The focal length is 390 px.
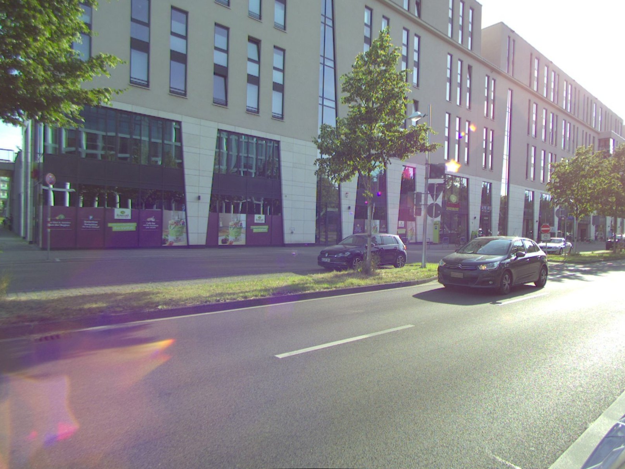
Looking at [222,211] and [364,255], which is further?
[222,211]

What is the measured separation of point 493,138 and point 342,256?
125 feet

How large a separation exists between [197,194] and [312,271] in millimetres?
10816

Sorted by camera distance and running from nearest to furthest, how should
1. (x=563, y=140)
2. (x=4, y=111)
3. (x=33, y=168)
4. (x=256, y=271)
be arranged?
(x=4, y=111) < (x=256, y=271) < (x=33, y=168) < (x=563, y=140)

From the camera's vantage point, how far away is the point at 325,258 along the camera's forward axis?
14773 mm

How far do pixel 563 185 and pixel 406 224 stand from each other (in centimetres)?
1286

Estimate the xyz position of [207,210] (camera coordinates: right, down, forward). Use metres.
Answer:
(-6.09, -1.33, 22.57)

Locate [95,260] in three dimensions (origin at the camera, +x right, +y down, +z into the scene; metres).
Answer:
(-8.56, 1.00, 15.44)

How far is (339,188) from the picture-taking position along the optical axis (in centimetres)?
2951

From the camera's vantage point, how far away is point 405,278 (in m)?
11.5

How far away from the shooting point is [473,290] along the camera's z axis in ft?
33.4

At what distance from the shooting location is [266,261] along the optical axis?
683 inches

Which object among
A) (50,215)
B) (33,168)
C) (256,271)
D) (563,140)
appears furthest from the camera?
(563,140)

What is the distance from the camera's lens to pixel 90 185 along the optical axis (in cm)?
1900

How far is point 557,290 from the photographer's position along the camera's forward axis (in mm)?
10440

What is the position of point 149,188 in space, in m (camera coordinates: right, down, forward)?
(-8.57, -2.32, 20.56)

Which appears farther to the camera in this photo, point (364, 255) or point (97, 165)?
point (97, 165)

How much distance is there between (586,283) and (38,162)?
2347 centimetres

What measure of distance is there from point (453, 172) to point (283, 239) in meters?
21.9

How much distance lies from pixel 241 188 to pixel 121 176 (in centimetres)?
688

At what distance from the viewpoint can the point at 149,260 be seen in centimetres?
1598

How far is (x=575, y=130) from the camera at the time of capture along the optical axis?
61781 mm

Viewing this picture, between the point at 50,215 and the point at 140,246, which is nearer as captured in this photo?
the point at 50,215
